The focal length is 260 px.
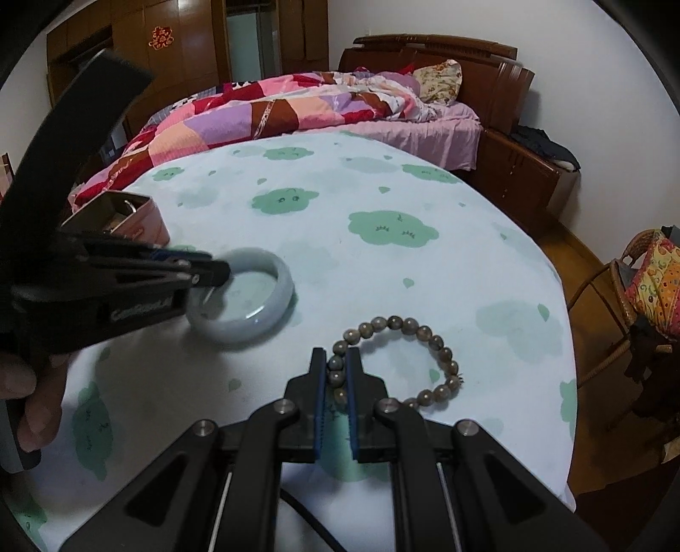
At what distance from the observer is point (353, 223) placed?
0.206 m

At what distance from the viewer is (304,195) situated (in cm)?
23.8

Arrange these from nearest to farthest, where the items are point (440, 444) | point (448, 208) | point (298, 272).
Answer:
point (440, 444)
point (298, 272)
point (448, 208)

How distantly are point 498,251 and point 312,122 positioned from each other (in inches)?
37.23

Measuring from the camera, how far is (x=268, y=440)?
0.209ft

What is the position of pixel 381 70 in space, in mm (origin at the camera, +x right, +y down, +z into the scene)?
(415, -1838, 1571)

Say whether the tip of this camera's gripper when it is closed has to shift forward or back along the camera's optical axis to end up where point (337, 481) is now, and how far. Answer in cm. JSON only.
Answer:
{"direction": "back", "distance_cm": 3.9}

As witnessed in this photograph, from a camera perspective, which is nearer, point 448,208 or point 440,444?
point 440,444

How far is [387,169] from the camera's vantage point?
0.265 meters

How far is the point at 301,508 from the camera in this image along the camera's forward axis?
80 mm

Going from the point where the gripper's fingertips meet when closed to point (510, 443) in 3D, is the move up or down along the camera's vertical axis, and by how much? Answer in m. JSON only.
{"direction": "down", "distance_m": 0.037}

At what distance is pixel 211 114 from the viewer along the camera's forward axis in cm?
73.1

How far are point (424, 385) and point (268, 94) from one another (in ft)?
4.238

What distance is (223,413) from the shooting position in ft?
0.373

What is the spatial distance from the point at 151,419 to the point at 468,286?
8.33 inches

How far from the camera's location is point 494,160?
1092mm

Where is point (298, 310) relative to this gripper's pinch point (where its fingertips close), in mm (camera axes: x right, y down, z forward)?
(-21, -25, 26)

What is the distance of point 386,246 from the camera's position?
0.186 meters

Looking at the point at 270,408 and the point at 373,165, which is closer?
the point at 270,408

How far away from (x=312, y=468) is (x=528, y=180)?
1466 millimetres

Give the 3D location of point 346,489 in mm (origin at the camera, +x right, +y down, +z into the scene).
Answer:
(6, 85, 88)

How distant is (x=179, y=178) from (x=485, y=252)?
1.227 feet

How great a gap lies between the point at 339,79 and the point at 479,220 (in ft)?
5.190

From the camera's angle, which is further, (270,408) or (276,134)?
(276,134)

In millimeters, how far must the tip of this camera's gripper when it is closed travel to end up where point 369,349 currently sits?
20

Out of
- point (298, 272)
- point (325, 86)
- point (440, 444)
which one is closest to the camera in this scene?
point (440, 444)

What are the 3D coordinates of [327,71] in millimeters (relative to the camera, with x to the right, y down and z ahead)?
(-58, -2911, 2548)
